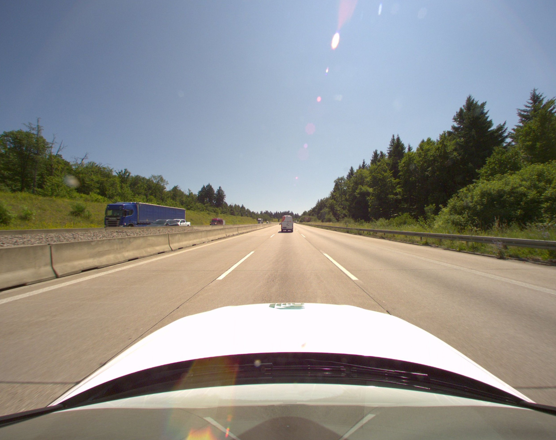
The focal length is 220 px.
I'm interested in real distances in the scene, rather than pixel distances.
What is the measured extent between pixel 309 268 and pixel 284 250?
5075 millimetres

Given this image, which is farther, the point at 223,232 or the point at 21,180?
the point at 21,180

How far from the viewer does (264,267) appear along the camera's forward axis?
746cm

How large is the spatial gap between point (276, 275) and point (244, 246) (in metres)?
7.96

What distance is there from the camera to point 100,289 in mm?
5128

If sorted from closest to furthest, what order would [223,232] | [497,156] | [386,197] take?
1. [223,232]
2. [497,156]
3. [386,197]

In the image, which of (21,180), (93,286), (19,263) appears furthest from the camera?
(21,180)

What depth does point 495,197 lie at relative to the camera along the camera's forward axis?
563 inches

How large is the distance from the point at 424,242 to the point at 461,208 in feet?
22.4

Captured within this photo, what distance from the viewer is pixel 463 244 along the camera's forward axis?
11.4m

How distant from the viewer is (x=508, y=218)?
1321 centimetres

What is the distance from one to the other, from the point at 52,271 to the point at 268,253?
24.4 ft

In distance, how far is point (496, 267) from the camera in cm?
691

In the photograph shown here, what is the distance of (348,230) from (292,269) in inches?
1101

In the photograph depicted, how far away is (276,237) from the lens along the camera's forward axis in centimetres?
2284

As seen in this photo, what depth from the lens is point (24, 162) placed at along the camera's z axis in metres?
55.0

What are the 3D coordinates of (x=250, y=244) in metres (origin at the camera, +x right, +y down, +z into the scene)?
(-2.03, 1.75, 15.85)

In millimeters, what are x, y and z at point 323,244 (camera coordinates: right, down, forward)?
(3166, 1713, 14879)

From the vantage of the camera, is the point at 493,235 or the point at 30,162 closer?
the point at 493,235

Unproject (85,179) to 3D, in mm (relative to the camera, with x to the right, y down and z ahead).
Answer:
(-54319, -11275, 62490)

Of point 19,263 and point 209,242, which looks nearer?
point 19,263

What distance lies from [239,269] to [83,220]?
41.0m

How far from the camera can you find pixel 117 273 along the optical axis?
22.5 ft
